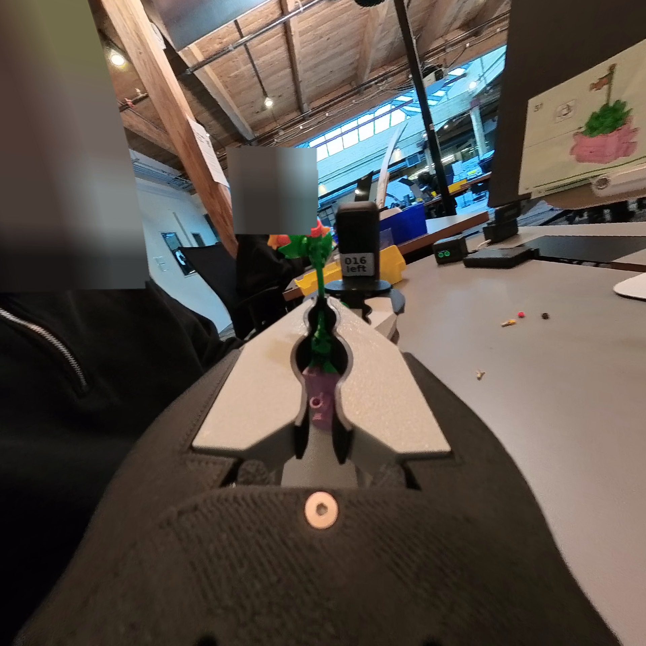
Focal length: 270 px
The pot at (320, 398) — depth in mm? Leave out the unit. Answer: 160
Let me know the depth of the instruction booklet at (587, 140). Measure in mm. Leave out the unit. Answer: 261
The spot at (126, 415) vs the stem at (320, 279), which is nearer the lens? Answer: stem at (320, 279)
